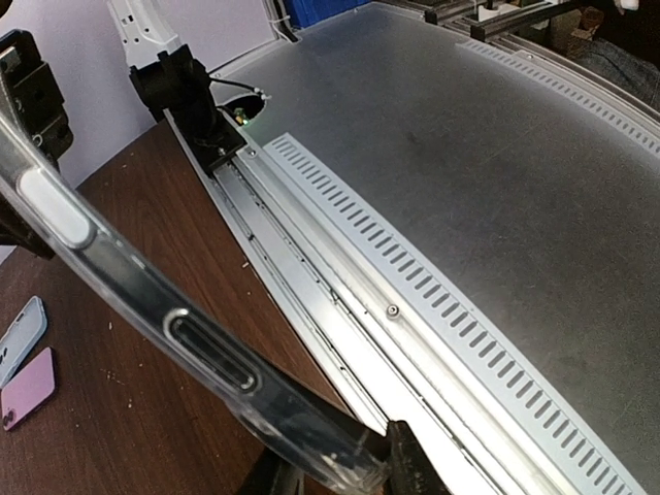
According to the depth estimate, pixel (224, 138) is 44.7 cm from the camera.
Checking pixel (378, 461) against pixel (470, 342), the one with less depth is pixel (378, 461).
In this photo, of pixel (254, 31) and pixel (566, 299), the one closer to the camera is pixel (566, 299).
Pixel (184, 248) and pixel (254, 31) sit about 50.2 cm from each other.
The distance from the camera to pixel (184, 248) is 37.0 cm.
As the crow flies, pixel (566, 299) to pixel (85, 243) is 31.1 cm.
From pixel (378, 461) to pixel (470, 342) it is 20.5 cm.
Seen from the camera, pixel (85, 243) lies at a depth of 5.0 cm.
